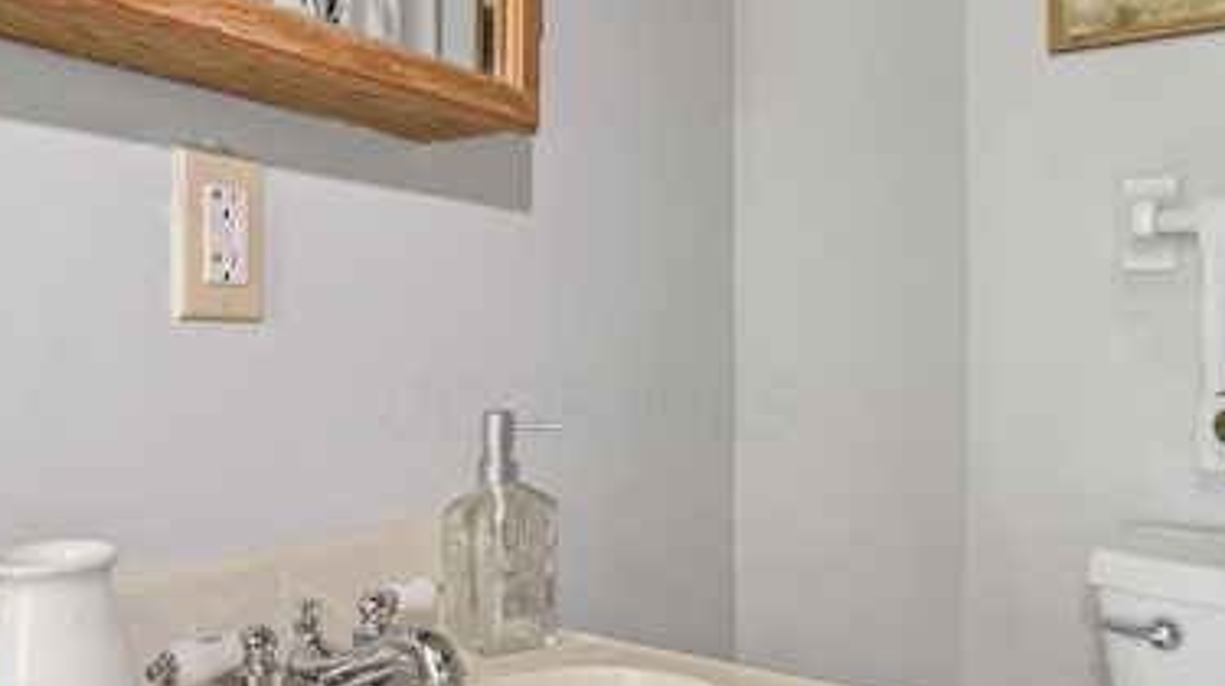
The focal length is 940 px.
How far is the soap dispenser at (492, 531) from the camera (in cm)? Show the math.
Edges: (500, 408), (497, 654)
Actual size ≈ 21.9 cm
Size in pixels = √((500 − 497)² + (654 − 408)²) = 246 px
Distance = focal length × actual size / size in pixels = 940 × 21.9 / 246 = 83.7 cm
